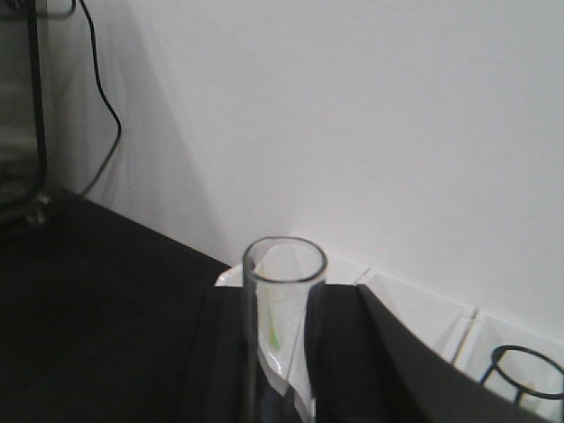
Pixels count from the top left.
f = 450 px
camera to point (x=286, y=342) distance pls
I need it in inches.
About 4.2 in.
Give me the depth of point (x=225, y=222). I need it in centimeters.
About 89.6 cm.
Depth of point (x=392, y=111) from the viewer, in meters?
About 0.657 m.
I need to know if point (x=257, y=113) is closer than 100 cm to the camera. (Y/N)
Y.
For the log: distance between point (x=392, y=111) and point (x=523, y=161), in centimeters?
About 18.8 cm.
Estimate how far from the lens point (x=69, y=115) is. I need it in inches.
About 42.6 in.
